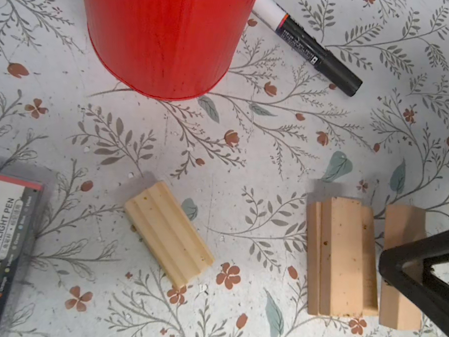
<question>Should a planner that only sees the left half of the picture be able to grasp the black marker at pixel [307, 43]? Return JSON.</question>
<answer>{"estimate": "no"}</answer>
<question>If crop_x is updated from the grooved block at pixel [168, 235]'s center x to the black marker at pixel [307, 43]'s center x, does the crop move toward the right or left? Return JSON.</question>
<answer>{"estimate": "right"}</answer>
